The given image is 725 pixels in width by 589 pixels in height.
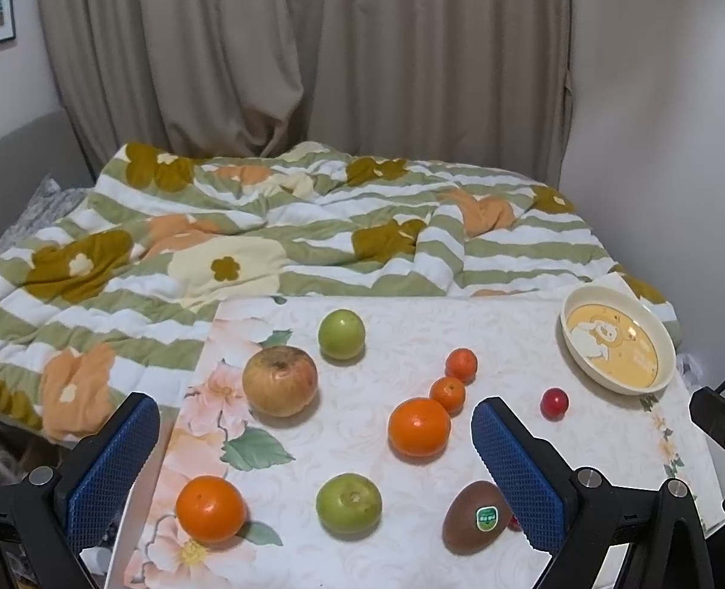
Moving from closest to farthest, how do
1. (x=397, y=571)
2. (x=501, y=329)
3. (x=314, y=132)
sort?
1. (x=397, y=571)
2. (x=501, y=329)
3. (x=314, y=132)

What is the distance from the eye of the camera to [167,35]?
3.194 feet

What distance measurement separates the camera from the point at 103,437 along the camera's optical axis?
0.073 m

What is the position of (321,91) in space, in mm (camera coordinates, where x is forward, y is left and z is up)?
(1271, 139, 785)

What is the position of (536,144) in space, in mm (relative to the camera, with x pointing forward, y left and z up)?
(1436, -800, 659)

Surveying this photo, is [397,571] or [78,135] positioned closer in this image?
[397,571]

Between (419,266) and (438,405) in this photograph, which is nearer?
(438,405)

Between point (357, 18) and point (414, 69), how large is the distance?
0.996ft

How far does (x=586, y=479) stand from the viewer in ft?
0.226

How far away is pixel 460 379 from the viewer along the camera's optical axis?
0.383 meters

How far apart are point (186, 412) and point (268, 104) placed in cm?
118.7

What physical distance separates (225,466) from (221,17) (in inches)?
53.93

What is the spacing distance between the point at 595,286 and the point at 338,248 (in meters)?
0.571

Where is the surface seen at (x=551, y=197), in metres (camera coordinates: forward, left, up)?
(1.163, -0.681, 0.336)

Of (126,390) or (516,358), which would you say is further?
(126,390)

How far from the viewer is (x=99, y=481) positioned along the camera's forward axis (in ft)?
0.206

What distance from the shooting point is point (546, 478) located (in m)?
0.073

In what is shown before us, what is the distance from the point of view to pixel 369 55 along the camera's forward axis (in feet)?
4.003

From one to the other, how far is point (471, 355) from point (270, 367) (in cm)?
21.2

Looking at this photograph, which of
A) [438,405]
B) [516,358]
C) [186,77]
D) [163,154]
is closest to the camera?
[438,405]

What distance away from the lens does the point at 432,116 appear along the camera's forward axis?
53.58 inches

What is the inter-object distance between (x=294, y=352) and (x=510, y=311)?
30.6 centimetres

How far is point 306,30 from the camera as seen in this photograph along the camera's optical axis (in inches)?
43.76
